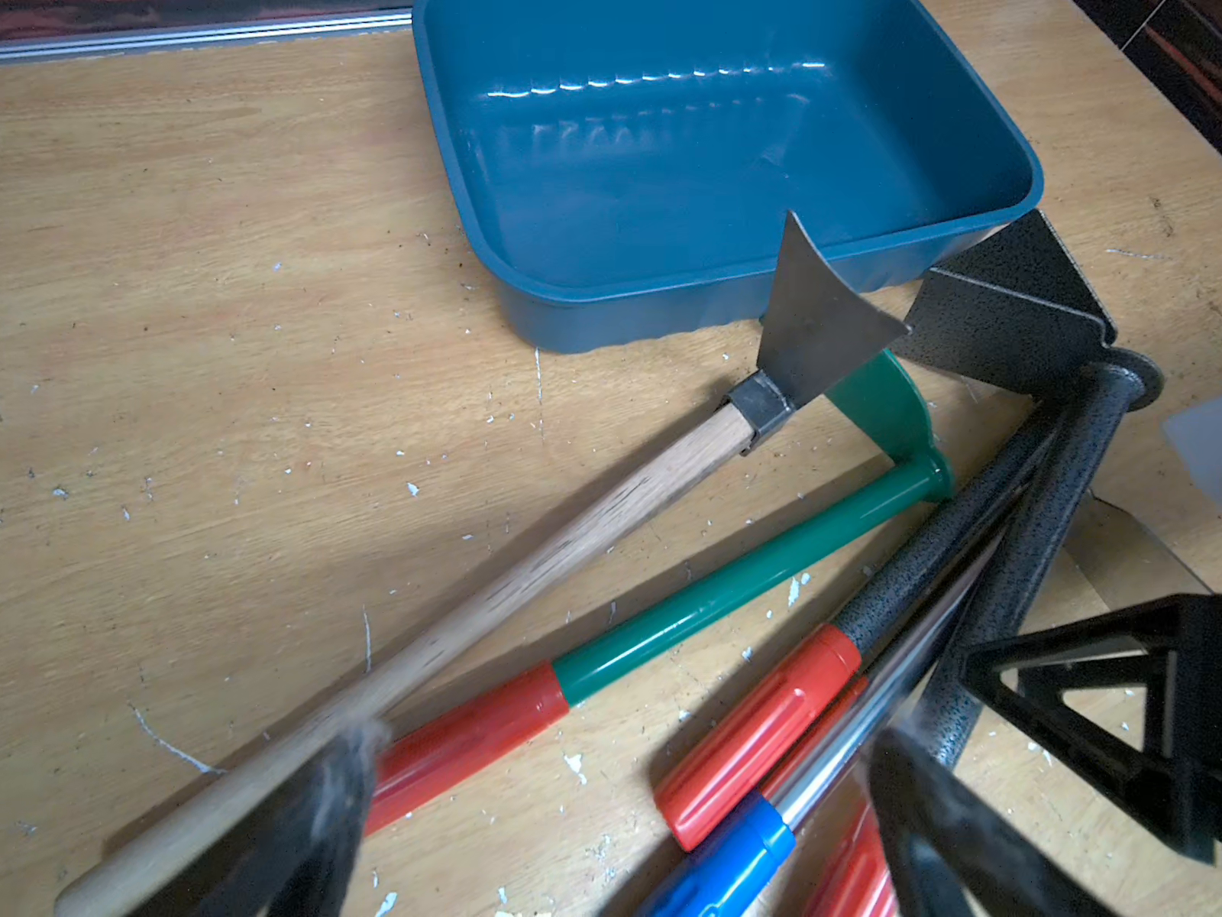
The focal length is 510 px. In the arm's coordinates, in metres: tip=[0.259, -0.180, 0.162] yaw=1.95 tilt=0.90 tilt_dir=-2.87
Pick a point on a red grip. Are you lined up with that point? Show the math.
Red grip: pixel (500, 739)
Going straight down, the gripper lands at: (555, 727)
Error right in the picture ~ -0.024 m
Error up in the picture ~ -0.003 m
Picture right, in the arm's axes = (cos(yaw), sin(yaw)) = (cos(1.95), sin(1.95)) = (-0.370, 0.929)
Picture up, in the arm's axes = (-sin(yaw), cos(yaw)) = (-0.929, -0.370)
Move = error right * picture right + error up * picture up = -0.024 * (-0.370, 0.929) + (-0.003) * (-0.929, -0.370) = (0.012, -0.021) m
Goal = tip + move = (0.259, -0.180) + (0.012, -0.021) = (0.271, -0.201) m
Length of the move = sqrt(0.012**2 + (-0.021)**2) = 0.024 m
Lined up (within 0.02 m)? 0.024 >= 0.02, so no
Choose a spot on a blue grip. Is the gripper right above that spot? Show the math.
Blue grip: pixel (723, 858)
Going straight down, the gripper lands at: (555, 727)
Error right in the picture ~ 0.068 m
Error up in the picture ~ -0.044 m
Picture right, in the arm's axes = (cos(yaw), sin(yaw)) = (cos(1.95), sin(1.95)) = (-0.370, 0.929)
Picture up, in the arm's axes = (-sin(yaw), cos(yaw)) = (-0.929, -0.370)
Move = error right * picture right + error up * picture up = 0.068 * (-0.370, 0.929) + (-0.044) * (-0.929, -0.370) = (0.016, 0.079) m
Goal = tip + move = (0.259, -0.180) + (0.016, 0.079) = (0.275, -0.101) m
Length of the move = sqrt(0.016**2 + 0.079**2) = 0.081 m
Lined up (within 0.02 m)? 0.081 >= 0.02, so no
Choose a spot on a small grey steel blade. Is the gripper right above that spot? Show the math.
Small grey steel blade: pixel (824, 325)
Going straight down, the gripper lands at: (555, 727)
Error right in the picture ~ 0.103 m
Error up in the picture ~ 0.147 m
Picture right, in the arm's axes = (cos(yaw), sin(yaw)) = (cos(1.95), sin(1.95)) = (-0.370, 0.929)
Picture up, in the arm's axes = (-sin(yaw), cos(yaw)) = (-0.929, -0.370)
Move = error right * picture right + error up * picture up = 0.103 * (-0.370, 0.929) + 0.147 * (-0.929, -0.370) = (-0.175, 0.041) m
Goal = tip + move = (0.259, -0.180) + (-0.175, 0.041) = (0.084, -0.139) m
Length of the move = sqrt((-0.175)**2 + 0.041**2) = 0.180 m
Lined up (within 0.02 m)? 0.180 >= 0.02, so no
